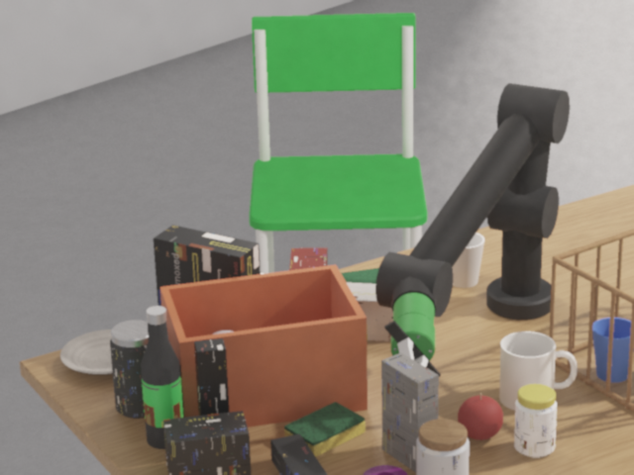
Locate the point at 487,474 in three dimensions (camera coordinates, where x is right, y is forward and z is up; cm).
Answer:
(26.0, 252.8, -36.1)

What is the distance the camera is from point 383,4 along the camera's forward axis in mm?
7206

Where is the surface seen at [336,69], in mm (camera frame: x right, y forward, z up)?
(50, 4312, 436)

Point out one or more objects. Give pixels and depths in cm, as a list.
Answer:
- bottle [159, 378]: 256.1 cm
- cup [617, 348]: 273.2 cm

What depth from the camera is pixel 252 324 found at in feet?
9.215

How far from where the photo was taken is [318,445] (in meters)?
2.578

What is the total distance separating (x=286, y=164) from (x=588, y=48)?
256.4cm

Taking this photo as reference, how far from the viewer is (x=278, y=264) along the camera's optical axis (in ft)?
16.033

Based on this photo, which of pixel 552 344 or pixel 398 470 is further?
pixel 552 344

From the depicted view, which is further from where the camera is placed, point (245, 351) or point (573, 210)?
point (573, 210)

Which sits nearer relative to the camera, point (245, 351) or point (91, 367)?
point (245, 351)

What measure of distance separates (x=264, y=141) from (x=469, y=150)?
1.434 m

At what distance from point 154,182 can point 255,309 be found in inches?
107.26

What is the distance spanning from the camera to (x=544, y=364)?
8.727 feet

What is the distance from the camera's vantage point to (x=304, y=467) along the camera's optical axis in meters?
2.489

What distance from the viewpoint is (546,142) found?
9.495 feet

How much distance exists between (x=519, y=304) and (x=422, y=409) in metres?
0.534

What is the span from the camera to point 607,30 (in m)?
6.808
